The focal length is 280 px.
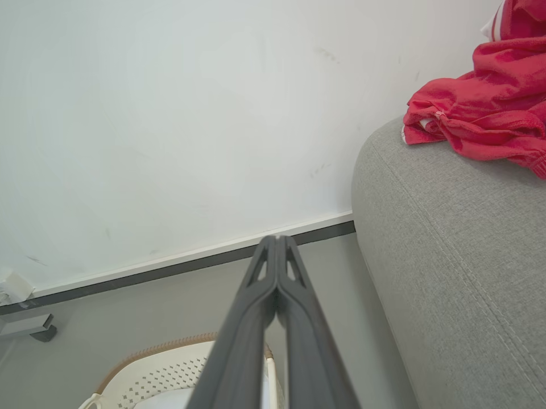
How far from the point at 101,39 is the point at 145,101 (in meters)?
0.118

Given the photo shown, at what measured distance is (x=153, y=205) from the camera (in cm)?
69.1

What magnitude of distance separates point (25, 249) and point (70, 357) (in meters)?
0.335

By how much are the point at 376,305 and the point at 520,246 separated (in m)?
0.407

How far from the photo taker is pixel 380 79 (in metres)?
0.537

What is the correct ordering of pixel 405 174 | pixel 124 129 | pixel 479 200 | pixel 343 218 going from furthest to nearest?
1. pixel 343 218
2. pixel 124 129
3. pixel 405 174
4. pixel 479 200

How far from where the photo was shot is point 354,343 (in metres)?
0.505

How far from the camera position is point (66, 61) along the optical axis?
51.3 centimetres

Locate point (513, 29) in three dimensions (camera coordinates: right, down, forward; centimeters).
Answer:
(22.4, -16.4, 24.9)

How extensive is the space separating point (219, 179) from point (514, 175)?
0.540 meters

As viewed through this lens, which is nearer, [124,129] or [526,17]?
[526,17]

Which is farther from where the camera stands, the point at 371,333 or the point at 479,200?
the point at 371,333

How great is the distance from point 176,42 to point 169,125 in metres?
0.151

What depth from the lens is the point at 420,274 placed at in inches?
9.91

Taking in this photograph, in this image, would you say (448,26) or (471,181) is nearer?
(471,181)

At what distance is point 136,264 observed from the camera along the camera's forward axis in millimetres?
801

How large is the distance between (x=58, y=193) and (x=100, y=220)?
0.111m

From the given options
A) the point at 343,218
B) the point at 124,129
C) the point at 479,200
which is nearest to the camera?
the point at 479,200

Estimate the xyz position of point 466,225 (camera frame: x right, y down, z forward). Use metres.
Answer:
(0.167, 0.018, 0.231)

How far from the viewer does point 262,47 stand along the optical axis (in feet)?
1.664

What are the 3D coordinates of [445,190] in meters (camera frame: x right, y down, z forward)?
(0.172, -0.015, 0.270)

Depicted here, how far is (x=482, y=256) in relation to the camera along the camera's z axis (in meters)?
0.206

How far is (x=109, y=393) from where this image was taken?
0.416m
